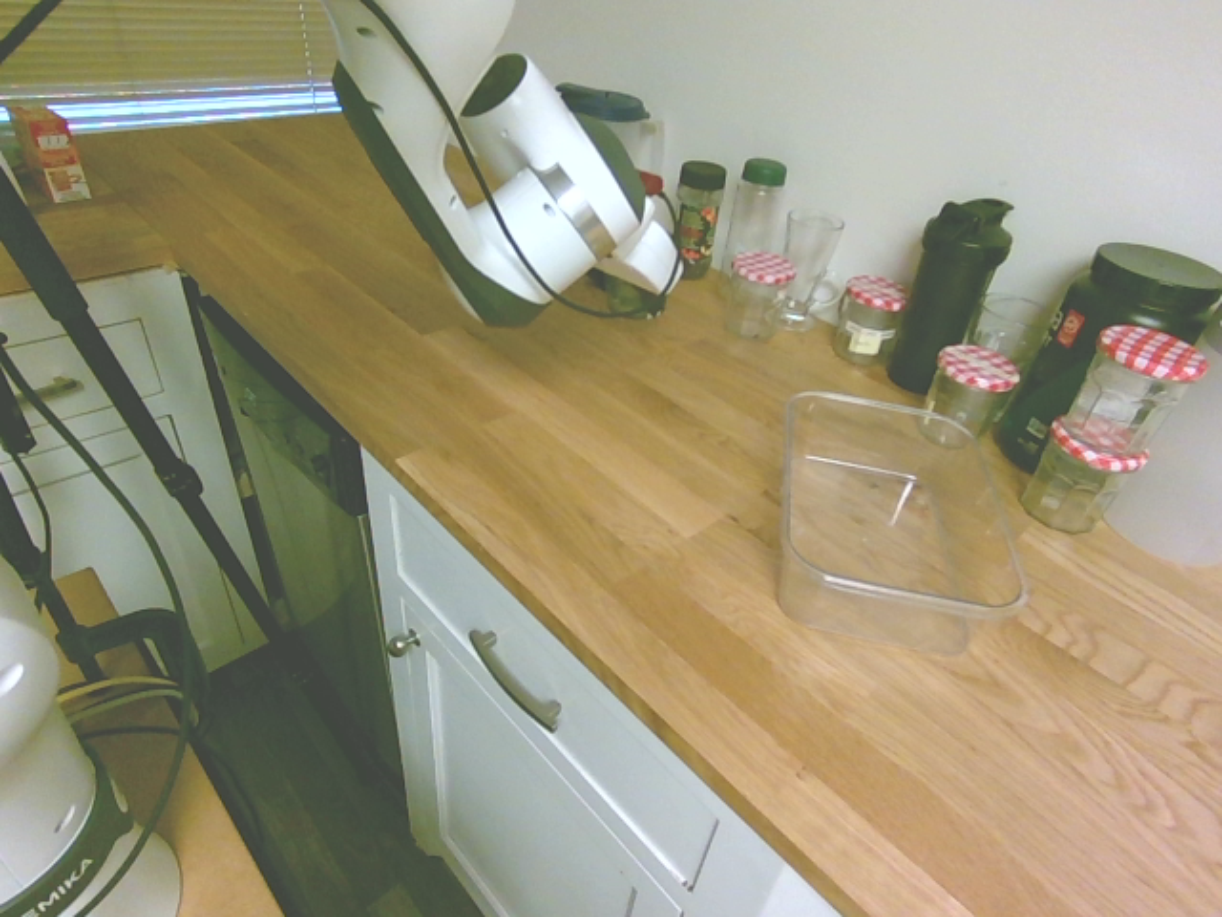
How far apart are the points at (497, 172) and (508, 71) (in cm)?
8.2
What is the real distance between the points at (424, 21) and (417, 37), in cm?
0.9
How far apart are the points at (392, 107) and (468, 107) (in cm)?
15.1
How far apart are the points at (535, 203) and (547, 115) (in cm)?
7.4
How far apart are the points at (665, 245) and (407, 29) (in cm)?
35.4
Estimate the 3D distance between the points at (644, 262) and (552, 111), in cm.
16.6
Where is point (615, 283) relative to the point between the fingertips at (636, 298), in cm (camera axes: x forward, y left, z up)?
1.0, 2.5, 2.1
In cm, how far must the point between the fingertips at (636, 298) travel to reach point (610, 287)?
3.6
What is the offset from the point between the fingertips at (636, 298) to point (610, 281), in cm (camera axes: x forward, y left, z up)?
-0.1, 3.2, 2.0
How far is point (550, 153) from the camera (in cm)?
58.2
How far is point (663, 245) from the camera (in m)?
0.716
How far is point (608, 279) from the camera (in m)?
0.891
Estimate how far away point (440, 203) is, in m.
0.615
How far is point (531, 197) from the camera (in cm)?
57.8
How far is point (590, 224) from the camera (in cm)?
58.4
